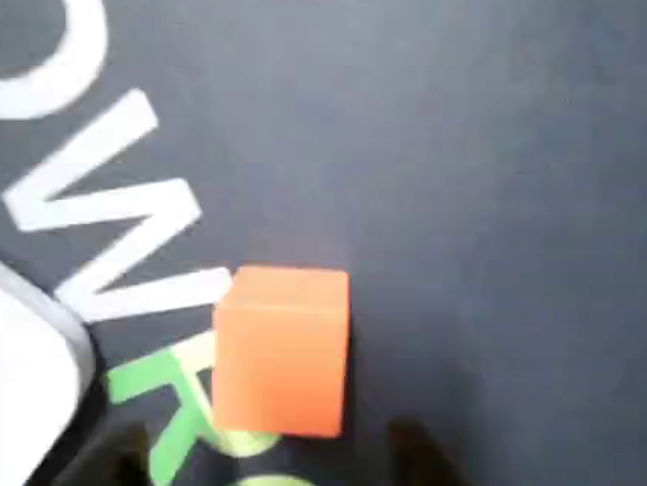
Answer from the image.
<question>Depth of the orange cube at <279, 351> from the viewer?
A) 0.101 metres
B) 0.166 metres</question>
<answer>A</answer>
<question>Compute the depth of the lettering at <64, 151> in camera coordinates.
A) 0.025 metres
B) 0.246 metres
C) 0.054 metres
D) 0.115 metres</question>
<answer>D</answer>
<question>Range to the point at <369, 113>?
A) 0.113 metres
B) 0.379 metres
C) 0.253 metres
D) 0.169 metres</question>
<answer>A</answer>
